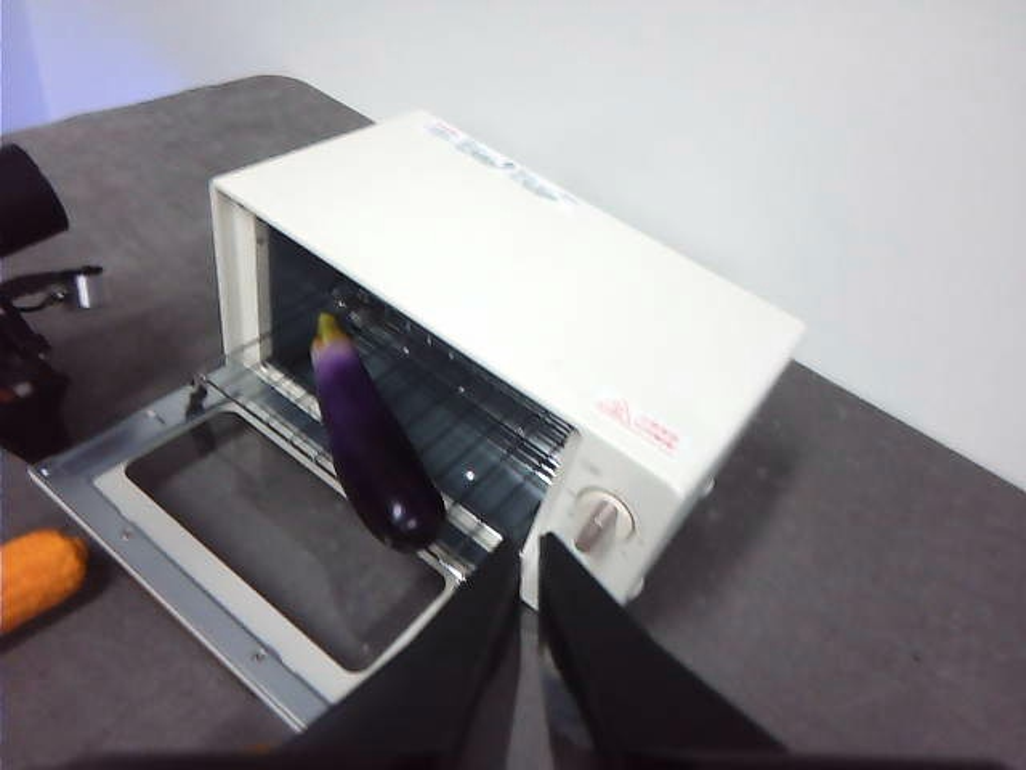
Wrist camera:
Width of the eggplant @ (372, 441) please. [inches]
1.8 in
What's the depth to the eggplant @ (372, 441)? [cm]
45.2 cm
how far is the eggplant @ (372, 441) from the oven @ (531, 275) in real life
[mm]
147 mm
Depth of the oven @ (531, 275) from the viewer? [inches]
18.5 in
